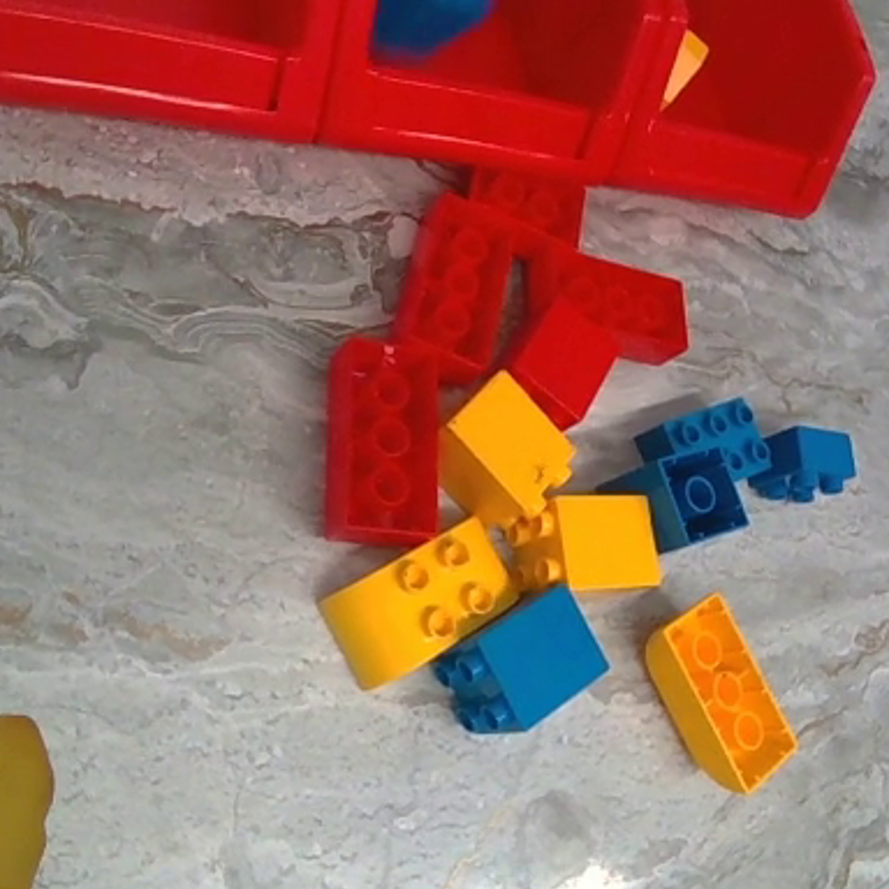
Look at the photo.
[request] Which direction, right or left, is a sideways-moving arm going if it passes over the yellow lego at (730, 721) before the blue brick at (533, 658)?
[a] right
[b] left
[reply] b
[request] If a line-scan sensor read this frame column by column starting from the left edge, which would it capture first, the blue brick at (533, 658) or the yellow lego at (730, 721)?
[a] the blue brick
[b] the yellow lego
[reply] a
